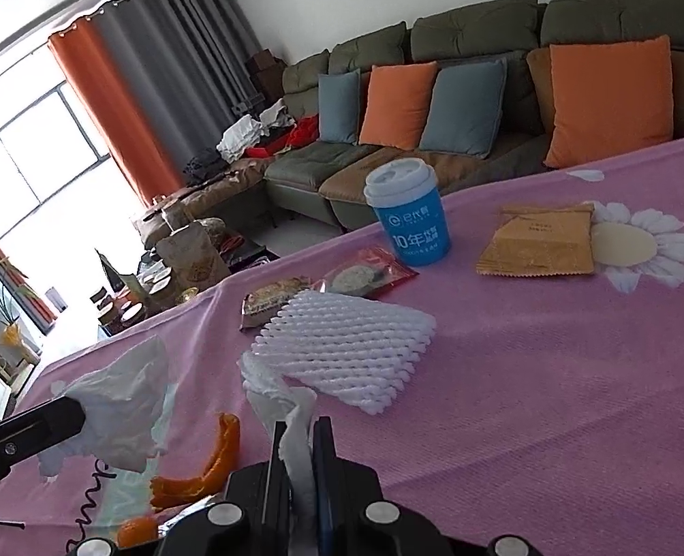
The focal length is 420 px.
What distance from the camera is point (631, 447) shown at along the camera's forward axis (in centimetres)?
14.5

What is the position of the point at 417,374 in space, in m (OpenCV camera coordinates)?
(0.045, 0.055, 0.238)

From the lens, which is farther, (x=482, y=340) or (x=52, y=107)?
(x=52, y=107)

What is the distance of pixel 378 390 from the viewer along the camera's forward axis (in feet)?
0.730

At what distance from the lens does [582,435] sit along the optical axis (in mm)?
163

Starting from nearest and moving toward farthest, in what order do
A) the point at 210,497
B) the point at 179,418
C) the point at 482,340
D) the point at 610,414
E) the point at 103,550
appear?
the point at 103,550, the point at 610,414, the point at 210,497, the point at 482,340, the point at 179,418

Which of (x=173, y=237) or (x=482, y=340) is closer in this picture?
(x=482, y=340)

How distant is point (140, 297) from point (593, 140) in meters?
1.430

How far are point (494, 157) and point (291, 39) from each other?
2.377 m

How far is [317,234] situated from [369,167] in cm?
64.9

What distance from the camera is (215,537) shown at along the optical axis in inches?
2.34

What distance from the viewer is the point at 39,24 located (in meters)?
2.206

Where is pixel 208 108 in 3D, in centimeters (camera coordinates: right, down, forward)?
(-114.5, -154.7, 339.8)

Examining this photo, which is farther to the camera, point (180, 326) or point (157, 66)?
point (157, 66)

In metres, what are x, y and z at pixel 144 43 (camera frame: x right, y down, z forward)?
(-1.633, -2.126, 2.952)

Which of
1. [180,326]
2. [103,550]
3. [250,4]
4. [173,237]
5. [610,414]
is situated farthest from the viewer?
[250,4]

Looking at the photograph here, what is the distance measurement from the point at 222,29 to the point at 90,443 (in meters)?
3.971

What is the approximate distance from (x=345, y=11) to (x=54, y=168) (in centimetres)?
311.6

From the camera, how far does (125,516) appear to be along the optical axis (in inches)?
8.48

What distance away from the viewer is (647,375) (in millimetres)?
170

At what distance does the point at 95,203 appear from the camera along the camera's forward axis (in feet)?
12.231

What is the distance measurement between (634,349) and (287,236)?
2238mm

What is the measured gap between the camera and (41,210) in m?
3.434
